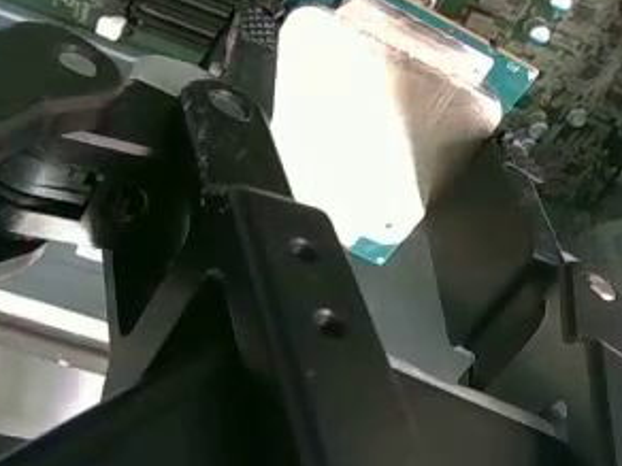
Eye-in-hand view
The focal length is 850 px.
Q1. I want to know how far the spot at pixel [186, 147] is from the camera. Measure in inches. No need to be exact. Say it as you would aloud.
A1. four inches

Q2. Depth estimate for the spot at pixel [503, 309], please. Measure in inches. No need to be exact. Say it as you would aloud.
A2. five inches

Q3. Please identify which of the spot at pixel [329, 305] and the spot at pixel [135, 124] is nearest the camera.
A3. the spot at pixel [329, 305]

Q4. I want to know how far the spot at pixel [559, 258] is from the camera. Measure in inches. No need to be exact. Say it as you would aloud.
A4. five inches

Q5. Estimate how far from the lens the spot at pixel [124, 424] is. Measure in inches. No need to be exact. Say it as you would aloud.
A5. three inches

